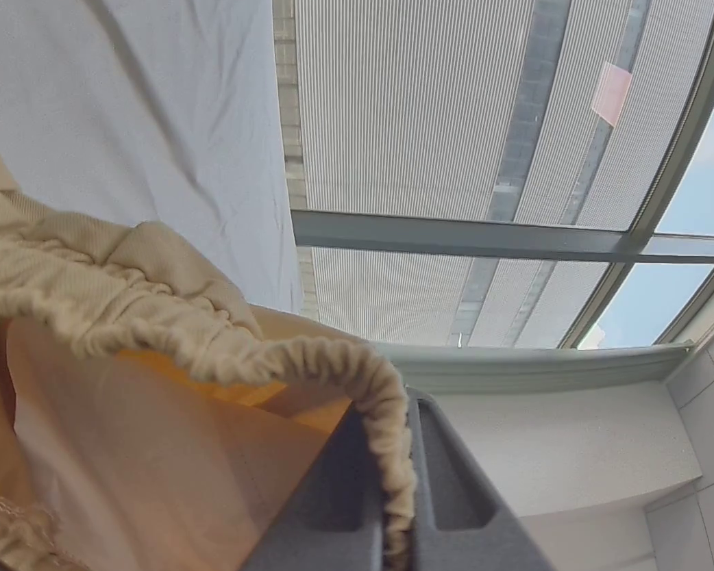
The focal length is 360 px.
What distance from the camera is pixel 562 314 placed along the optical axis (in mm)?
1778

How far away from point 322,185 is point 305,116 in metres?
0.306

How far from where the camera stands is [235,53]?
663 millimetres

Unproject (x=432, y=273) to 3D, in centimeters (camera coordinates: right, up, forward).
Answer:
(34.8, 5.0, 162.1)

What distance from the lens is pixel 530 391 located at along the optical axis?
2.131 metres

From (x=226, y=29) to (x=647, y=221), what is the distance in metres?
1.826

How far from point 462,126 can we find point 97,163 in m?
1.161

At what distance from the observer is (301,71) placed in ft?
3.504

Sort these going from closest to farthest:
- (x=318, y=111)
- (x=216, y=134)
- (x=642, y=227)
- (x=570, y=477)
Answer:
(x=216, y=134) → (x=318, y=111) → (x=642, y=227) → (x=570, y=477)

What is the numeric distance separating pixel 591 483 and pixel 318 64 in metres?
2.599

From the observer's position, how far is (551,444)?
195.4 cm

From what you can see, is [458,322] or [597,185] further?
[458,322]

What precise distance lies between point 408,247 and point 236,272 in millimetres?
788

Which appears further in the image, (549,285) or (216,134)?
(549,285)

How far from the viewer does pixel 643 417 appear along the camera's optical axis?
1982 millimetres

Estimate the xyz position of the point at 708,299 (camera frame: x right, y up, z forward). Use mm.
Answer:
(2271, -224, 1696)

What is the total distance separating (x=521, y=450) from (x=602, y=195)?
152.6 centimetres

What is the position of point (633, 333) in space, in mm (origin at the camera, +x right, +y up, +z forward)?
(1818, -407, 1990)

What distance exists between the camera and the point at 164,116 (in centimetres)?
48.1

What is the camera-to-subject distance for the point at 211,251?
738 millimetres

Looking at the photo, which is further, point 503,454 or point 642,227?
point 503,454

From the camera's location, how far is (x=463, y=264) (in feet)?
5.142

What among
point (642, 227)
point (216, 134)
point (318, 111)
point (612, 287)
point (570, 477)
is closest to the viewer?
point (216, 134)
